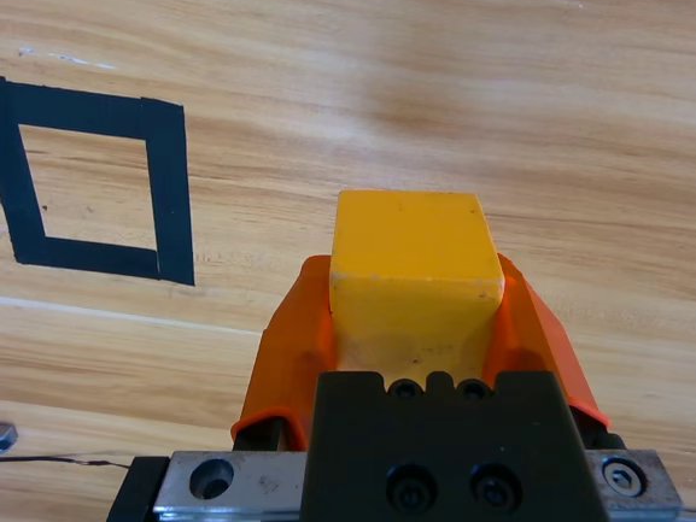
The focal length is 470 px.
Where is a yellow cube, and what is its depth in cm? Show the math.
Pixel: (414, 258)
Edges: (329, 286), (504, 292)
Apparent span = √((504 − 329)² + (292 − 286)²) = 175 px
Actual span ≈ 4.4 cm
Depth = focal length × actual span ÷ apparent span = 470 × 4.4 ÷ 175 = 11.8 cm
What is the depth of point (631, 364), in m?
0.28
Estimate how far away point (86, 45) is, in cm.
20.7
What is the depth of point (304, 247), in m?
0.25
